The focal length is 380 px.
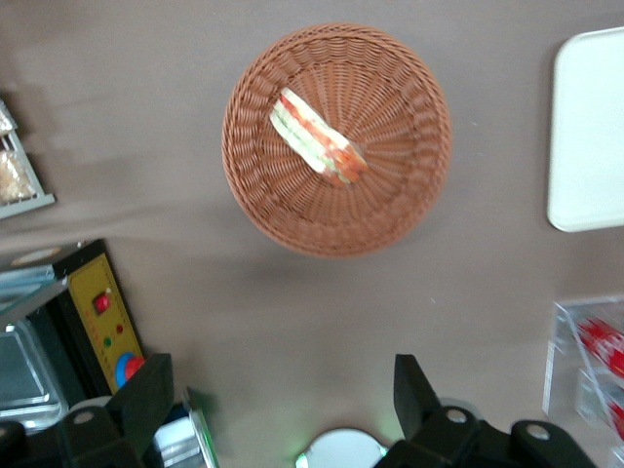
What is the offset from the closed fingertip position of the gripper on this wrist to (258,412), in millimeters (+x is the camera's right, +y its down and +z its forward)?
(-89, 264, 521)

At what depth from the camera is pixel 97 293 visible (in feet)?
1.79

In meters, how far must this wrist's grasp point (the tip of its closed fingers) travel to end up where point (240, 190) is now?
0.37

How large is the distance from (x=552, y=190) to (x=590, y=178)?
0.178ft

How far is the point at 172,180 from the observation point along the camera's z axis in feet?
1.83

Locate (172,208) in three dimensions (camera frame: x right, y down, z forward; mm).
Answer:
(-215, -47, 570)

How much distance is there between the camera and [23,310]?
1.391 ft

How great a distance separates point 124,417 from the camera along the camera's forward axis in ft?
0.37

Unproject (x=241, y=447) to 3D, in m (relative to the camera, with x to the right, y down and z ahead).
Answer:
(-0.139, 0.393, 0.710)

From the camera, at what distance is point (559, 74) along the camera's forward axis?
0.50m

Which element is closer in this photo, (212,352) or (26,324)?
(26,324)

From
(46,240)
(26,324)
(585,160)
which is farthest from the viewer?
(46,240)

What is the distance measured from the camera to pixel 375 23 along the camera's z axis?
489mm

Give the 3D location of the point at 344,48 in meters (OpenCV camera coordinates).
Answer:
(0.037, -0.238, 0.469)

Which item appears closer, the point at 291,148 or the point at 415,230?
the point at 291,148

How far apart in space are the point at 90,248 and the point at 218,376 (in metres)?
0.30

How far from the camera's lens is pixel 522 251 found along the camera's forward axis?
0.58 metres

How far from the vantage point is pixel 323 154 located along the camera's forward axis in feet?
1.64

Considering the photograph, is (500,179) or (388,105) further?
(500,179)

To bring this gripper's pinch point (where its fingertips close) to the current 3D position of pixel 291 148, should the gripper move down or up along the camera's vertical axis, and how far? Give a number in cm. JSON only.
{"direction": "up", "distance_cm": 17.7}

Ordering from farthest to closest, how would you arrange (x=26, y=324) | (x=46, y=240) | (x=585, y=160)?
(x=46, y=240), (x=585, y=160), (x=26, y=324)

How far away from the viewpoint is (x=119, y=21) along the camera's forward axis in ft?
1.62

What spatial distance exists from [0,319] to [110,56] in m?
0.35

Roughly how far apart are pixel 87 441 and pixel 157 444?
0.66 metres

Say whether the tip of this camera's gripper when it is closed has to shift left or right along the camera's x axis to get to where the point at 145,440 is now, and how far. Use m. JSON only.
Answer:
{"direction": "left", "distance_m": 0.044}

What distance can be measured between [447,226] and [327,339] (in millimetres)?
267

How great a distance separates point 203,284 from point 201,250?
58 millimetres
